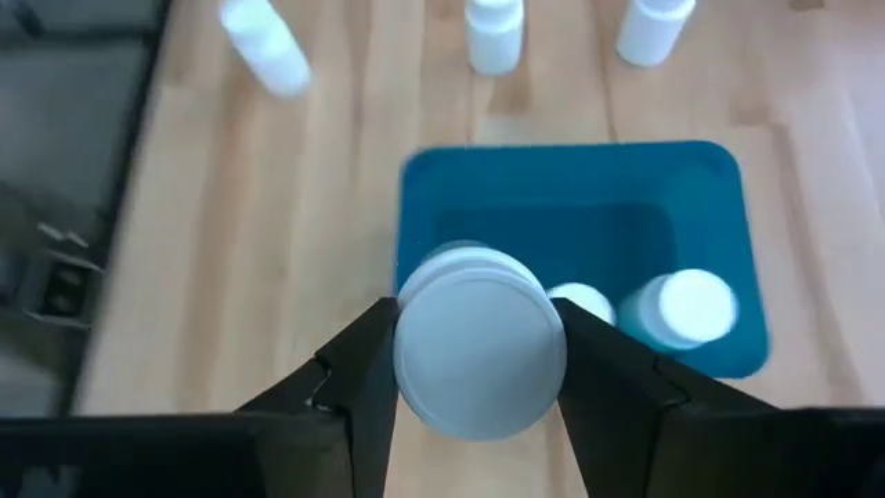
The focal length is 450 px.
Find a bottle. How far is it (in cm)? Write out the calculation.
Pixel: (492, 21)
Endpoints: (468, 38), (522, 38)
Span in pixels = 522 − 468 = 54 px
Physical span ≈ 3.8 cm
Distance = focal length × physical span ÷ span in pixels = 450 × 3.8 ÷ 54 = 31.7 cm
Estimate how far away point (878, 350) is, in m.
0.267
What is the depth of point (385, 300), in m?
0.102
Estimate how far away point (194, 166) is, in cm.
35.7
